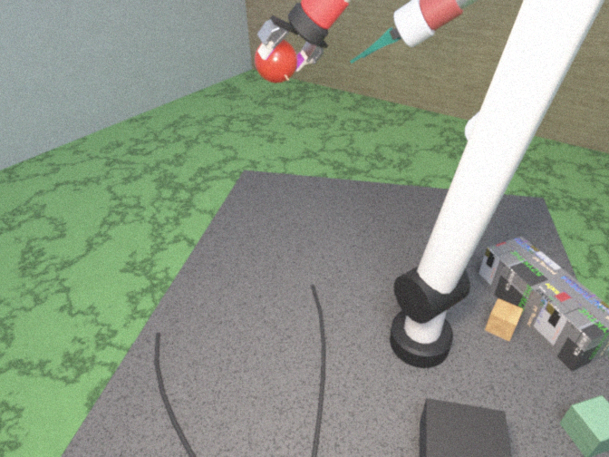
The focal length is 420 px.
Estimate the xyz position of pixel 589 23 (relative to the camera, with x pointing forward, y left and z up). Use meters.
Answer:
(0.283, -0.197, 0.142)

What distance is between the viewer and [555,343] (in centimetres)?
57.1

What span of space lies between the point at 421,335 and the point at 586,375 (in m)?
0.234

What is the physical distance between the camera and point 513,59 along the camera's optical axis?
12.28 inches

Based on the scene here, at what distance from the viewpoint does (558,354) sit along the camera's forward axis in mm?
572

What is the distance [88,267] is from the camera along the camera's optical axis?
1757 mm

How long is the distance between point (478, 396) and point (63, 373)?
1303 mm

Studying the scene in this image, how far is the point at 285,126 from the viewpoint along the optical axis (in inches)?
108.73

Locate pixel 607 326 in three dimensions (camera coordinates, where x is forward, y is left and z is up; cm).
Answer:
(52.9, -39.4, -12.8)

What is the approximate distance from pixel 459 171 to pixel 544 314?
12.34 inches

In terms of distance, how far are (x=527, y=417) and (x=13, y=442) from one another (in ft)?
4.335

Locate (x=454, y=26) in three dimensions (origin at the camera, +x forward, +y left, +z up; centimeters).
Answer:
(254.4, -91.9, 123.3)

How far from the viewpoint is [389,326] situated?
633mm

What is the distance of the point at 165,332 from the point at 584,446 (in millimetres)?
564

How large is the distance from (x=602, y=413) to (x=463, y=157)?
348 millimetres

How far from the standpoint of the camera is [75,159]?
2.473 m

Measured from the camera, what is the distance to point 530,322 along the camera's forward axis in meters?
0.608

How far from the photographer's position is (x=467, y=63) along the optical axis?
8.556ft
